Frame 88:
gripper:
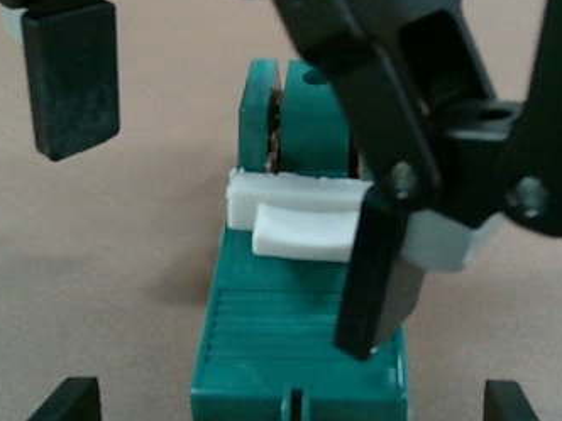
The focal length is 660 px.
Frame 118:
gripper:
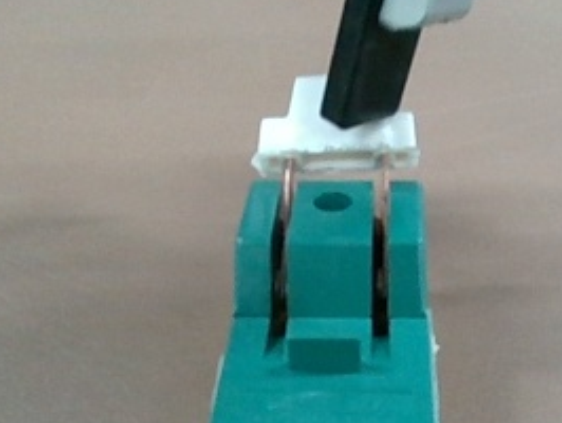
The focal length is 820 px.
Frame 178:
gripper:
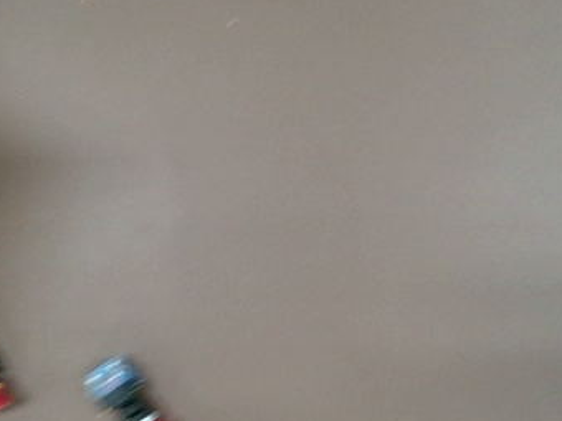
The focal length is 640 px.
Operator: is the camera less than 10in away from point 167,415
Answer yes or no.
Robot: No.
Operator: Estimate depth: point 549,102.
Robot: 22.6in.
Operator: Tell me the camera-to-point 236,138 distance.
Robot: 22.8in.
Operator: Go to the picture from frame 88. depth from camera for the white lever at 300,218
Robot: 5.7in.
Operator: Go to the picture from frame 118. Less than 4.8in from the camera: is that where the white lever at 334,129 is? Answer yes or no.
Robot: No.
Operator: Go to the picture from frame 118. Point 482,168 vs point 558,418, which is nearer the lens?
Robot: Point 558,418.
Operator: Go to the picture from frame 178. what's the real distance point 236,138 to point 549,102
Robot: 10.7in.
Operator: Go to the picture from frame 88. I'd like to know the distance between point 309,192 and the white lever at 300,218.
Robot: 0.3in.
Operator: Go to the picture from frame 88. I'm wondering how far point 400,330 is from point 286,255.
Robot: 1.1in.
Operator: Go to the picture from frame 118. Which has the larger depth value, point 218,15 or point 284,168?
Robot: Point 218,15.
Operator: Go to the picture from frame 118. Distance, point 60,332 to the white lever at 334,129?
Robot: 3.7in.
